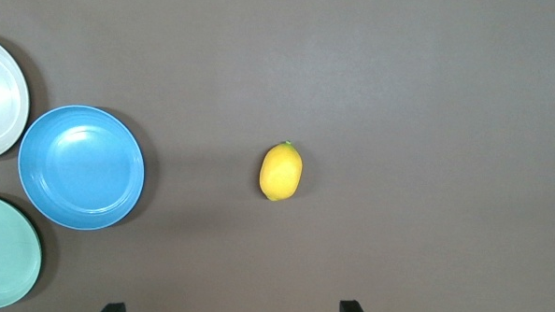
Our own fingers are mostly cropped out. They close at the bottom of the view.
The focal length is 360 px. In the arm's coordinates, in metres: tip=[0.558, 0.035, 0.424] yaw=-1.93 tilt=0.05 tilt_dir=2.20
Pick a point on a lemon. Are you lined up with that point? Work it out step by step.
Lemon: at (281, 164)
Spot straight below the gripper: (256, 170)
Gap right in the image ≈ 0.038 m
Gap up in the image ≈ 0.019 m
Image right, in the arm's axes = (cos(yaw), sin(yaw)) = (cos(-1.93), sin(-1.93)) = (-0.352, -0.936)
Image up, in the arm's axes = (-sin(yaw), cos(yaw)) = (0.936, -0.352)
Move = gap right * image right + gap up * image up = 0.038 * (-0.352, -0.936) + 0.019 * (0.936, -0.352) = (0.004, -0.042) m
Target = tip + move = (0.558, 0.035) + (0.004, -0.042) = (0.562, -0.007) m
Distance to move = sqrt(0.004^2 + (-0.042)^2) = 0.042 m
Lined up (within 0.02 m)? 0.042 >= 0.02, so no
